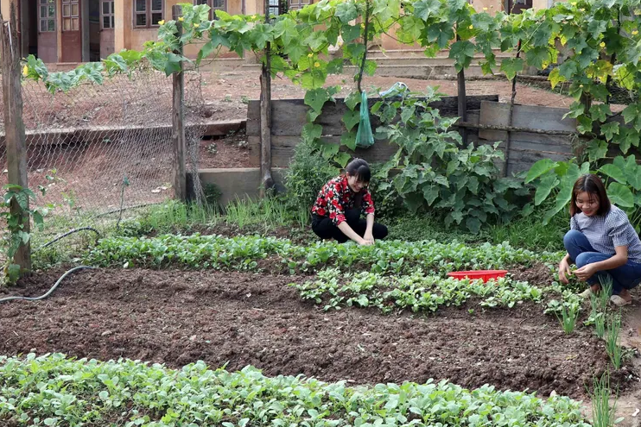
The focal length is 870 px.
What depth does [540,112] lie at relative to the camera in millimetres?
9106

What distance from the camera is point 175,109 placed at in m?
9.76

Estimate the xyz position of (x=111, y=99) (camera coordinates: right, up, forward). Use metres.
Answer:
(-2.50, 1.36, 10.45)

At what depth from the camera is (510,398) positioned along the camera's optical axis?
4241mm

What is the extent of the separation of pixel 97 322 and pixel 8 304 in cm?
100

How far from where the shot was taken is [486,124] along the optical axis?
30.6 feet

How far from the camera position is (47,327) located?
5950mm

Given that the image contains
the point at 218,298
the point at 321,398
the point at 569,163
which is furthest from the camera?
the point at 569,163

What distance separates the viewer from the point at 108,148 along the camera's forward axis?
33.5 ft

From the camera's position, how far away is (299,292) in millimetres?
6690

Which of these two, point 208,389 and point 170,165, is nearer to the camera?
point 208,389

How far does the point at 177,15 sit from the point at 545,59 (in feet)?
13.6

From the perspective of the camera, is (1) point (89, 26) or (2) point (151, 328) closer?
(2) point (151, 328)

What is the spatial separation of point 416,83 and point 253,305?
7.70 meters

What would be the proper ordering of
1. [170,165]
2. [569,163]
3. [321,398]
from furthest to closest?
[170,165]
[569,163]
[321,398]

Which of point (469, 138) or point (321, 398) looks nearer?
point (321, 398)

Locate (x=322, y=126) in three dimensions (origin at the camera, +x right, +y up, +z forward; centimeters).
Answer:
(3, 98, 977)

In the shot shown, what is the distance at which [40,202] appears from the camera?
1064cm

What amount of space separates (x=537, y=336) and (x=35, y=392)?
307 cm

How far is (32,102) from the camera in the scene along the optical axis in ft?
31.3

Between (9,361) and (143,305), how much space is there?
1.71m

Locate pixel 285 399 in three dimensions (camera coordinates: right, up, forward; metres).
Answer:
(-0.17, -0.91, 4.25)

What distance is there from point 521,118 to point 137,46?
11277 mm
